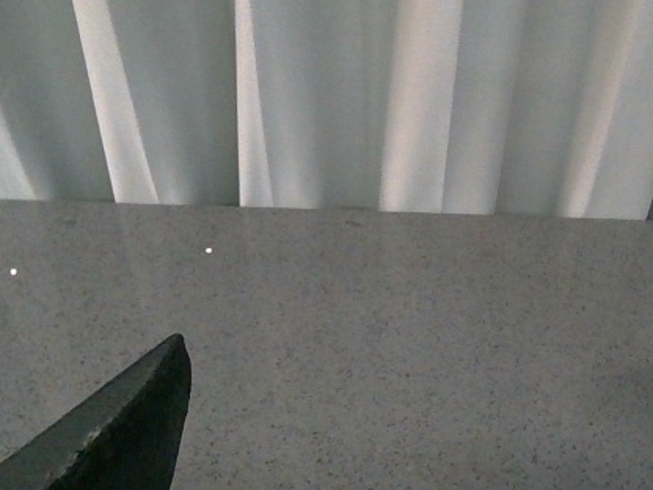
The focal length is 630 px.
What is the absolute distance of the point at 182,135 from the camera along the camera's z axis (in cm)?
63.9

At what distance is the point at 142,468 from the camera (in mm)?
86

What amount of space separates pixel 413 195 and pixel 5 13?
0.415 metres

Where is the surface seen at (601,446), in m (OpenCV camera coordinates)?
(0.180, 0.132, 0.397)

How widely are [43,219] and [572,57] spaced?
54.0cm

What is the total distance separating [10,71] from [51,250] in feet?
0.569

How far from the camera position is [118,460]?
8.0cm

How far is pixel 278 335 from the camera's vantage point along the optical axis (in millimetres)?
499

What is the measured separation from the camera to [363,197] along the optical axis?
2.236ft

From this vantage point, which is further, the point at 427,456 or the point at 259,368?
the point at 259,368

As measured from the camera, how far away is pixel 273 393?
17.66 inches

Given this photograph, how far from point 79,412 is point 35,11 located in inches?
23.94

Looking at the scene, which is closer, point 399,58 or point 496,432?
point 496,432

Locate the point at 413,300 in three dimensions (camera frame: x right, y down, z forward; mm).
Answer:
(75, 47, 529)

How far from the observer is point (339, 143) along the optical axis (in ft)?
2.097

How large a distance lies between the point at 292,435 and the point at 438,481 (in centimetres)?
9.9

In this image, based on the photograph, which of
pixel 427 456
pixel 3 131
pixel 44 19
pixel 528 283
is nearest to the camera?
pixel 427 456

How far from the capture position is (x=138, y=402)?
0.275 ft

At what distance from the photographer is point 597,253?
0.581 m

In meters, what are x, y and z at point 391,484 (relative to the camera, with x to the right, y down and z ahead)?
(0.040, 0.146, 0.382)

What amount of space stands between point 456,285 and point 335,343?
0.128 m

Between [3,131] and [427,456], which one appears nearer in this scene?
[427,456]

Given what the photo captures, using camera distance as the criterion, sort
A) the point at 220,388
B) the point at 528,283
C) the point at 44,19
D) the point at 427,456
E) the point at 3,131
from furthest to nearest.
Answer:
the point at 3,131 > the point at 44,19 > the point at 528,283 > the point at 220,388 > the point at 427,456
